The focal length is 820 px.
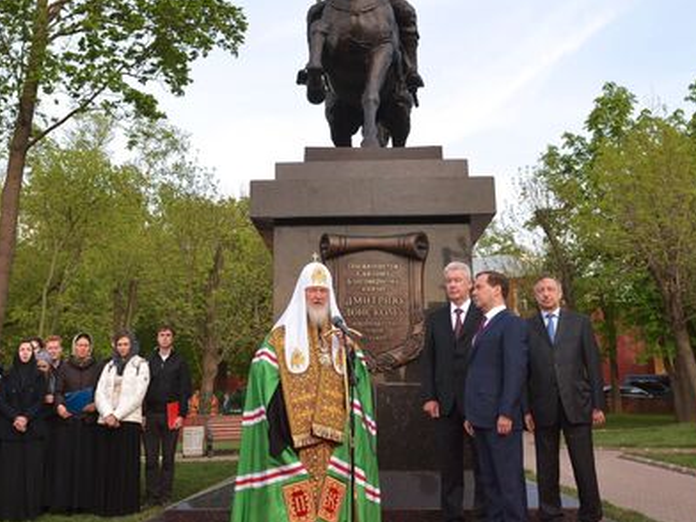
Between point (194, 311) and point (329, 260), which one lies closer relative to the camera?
point (329, 260)

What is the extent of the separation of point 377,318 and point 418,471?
1.36 metres

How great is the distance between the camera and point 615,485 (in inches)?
497

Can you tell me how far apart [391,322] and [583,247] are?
73.7 ft

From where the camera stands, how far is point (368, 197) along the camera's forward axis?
7.47 m

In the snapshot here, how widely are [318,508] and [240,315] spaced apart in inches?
1159

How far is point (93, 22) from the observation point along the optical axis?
56.1 feet

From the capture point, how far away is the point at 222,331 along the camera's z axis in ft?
113

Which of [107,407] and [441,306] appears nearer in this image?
[441,306]

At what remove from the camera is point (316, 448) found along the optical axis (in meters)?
5.56

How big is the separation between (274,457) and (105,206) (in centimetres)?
2999

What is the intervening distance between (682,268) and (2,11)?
18.3 m

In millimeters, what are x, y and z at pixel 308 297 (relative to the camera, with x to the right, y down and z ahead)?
(-273, 249, 5616)

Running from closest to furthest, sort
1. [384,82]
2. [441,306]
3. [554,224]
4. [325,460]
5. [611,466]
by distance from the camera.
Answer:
[325,460] → [441,306] → [384,82] → [611,466] → [554,224]

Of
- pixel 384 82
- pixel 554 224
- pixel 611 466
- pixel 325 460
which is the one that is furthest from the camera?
pixel 554 224

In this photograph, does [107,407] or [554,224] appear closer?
[107,407]

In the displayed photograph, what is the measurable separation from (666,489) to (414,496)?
6.90 meters

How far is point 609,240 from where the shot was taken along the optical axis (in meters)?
23.9

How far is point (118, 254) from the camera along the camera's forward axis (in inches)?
1386

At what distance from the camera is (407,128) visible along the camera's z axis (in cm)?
919

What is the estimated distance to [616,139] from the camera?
3034 cm

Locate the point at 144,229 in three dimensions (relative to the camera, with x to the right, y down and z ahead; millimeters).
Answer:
(-8807, -1346, 35656)

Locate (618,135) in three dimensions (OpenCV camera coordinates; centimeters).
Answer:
(1008, -466, 3039)
